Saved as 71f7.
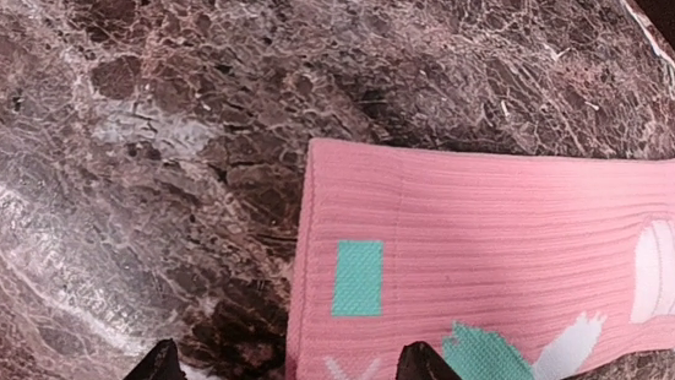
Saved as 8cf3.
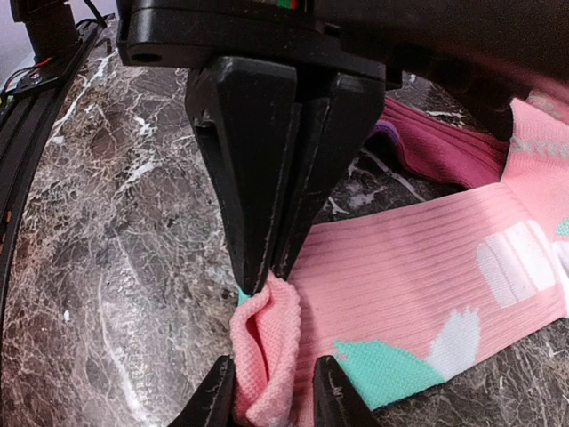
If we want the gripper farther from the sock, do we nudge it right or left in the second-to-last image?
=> left
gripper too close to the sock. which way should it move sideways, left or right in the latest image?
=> left
